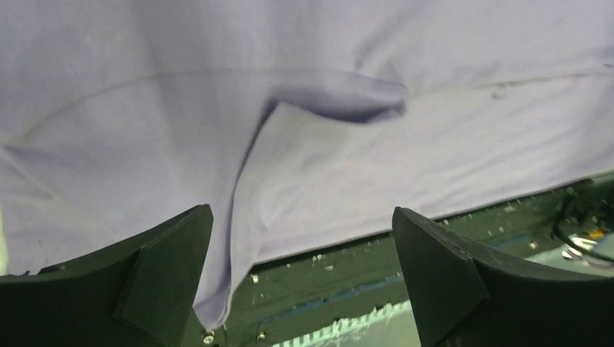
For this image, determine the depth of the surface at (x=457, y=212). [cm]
31.5 centimetres
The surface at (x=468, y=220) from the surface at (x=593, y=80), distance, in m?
0.169 metres
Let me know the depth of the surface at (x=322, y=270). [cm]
28.5 centimetres
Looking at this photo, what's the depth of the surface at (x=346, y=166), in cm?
23.5 centimetres
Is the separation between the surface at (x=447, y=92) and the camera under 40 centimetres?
yep
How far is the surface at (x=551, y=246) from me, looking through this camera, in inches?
16.5 inches
